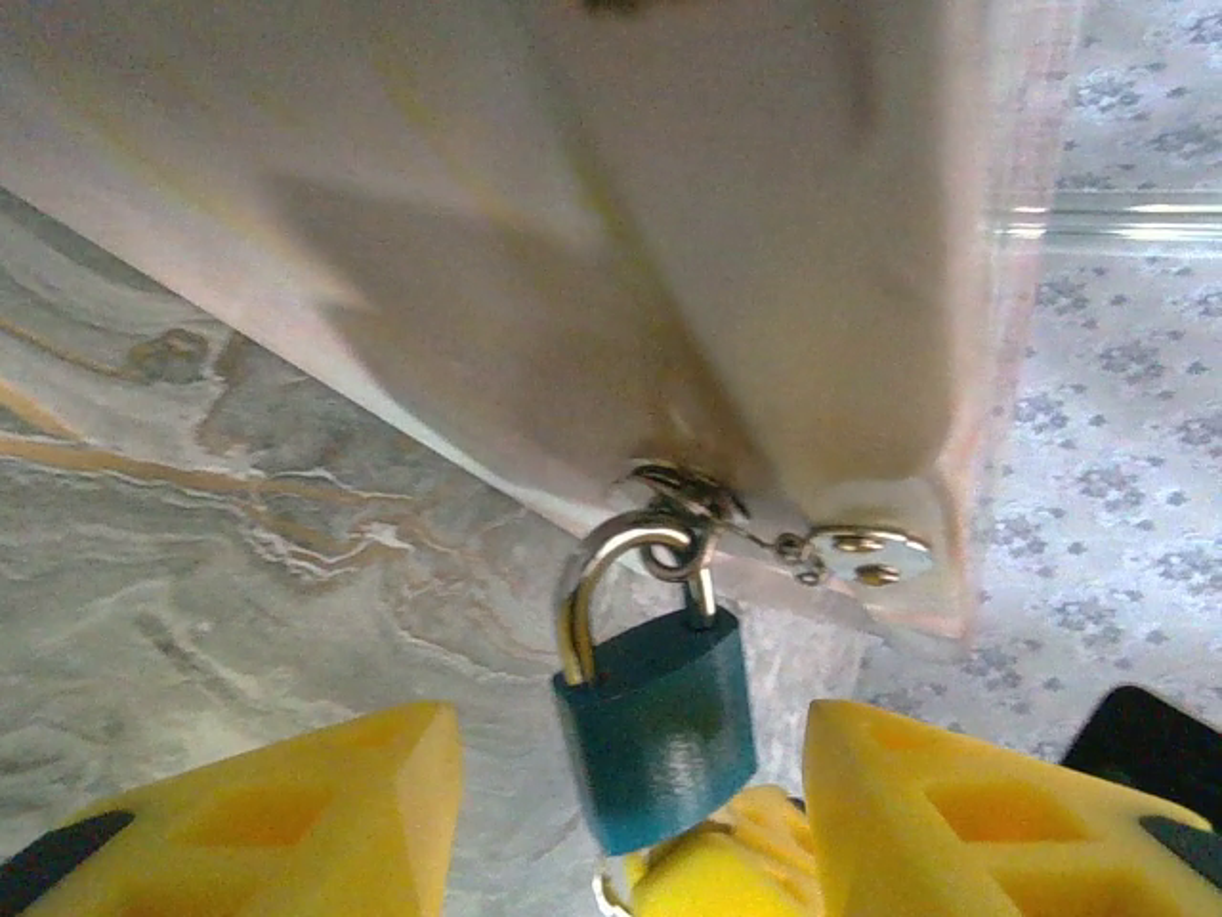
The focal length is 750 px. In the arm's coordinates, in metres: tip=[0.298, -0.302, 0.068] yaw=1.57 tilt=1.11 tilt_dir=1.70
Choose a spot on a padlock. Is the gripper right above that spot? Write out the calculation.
Padlock: at (653, 717)
Where the gripper would land: (630, 741)
Offset right in the picture: about 0.001 m
Offset up in the picture: about 0.004 m
Picture right, in the arm's axes = (cos(yaw), sin(yaw)) = (cos(1.57), sin(1.57)) = (0.001, 1.000)
Picture up, in the arm's axes = (-sin(yaw), cos(yaw)) = (-1.000, 0.001)
Move = offset right * picture right + offset up * picture up = 0.001 * (0.001, 1.000) + 0.004 * (-1.000, 0.001) = (-0.004, 0.001) m
Target = tip + move = (0.298, -0.302) + (-0.004, 0.001) = (0.294, -0.301) m
Length of the move = sqrt((-0.004)^2 + 0.001^2) = 0.004 m
Lined up (within 0.02 m)? 0.004 < 0.02, so yes
